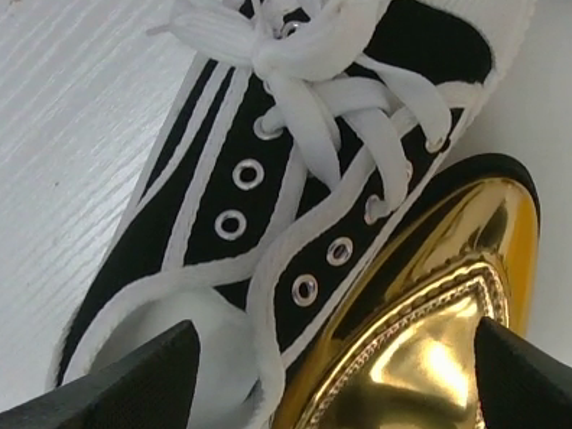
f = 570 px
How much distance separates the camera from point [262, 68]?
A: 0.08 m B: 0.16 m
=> B
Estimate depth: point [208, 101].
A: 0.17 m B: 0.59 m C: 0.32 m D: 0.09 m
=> A
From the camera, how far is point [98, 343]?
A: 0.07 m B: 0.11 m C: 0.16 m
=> C
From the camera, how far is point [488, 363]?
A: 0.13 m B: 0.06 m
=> A
